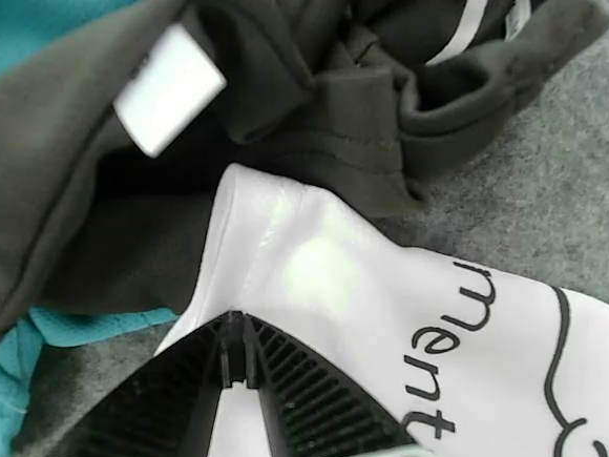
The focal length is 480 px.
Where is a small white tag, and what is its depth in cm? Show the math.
Location: (179, 79)
Opposite edges: (126, 130), (202, 50)
Size in pixels = √((202 − 126)² + (130 − 50)²) = 110 px
Real size ≈ 1.6 cm
Distance from the camera = focal length × real size / size in pixels = 480 × 1.6 / 110 = 7.0 cm
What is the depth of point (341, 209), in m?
0.120
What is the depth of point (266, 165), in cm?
11.9
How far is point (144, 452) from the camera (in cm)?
7.7
